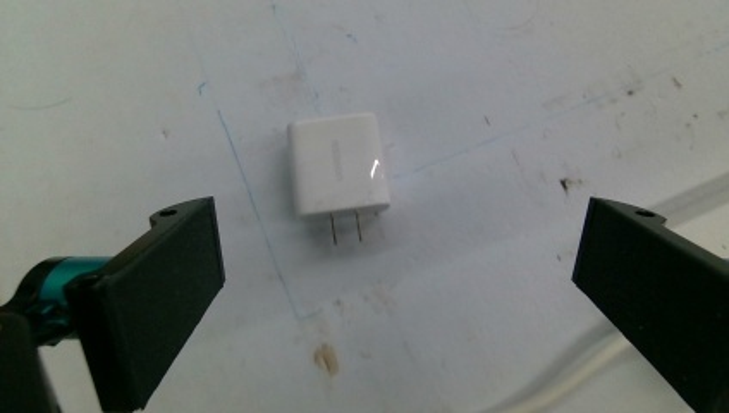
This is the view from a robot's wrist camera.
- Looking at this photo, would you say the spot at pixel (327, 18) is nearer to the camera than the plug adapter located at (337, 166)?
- nope
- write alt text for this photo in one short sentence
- a white power adapter with two metal prongs lies on a scuffed white surface between two black gripper jaws.
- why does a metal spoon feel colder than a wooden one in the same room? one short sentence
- metal conducts heat away from your hand faster than wood does.
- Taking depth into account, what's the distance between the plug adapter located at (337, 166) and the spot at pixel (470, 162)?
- approximately 8.1 cm
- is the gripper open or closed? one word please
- open
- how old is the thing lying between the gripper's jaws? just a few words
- can't tell from a photo
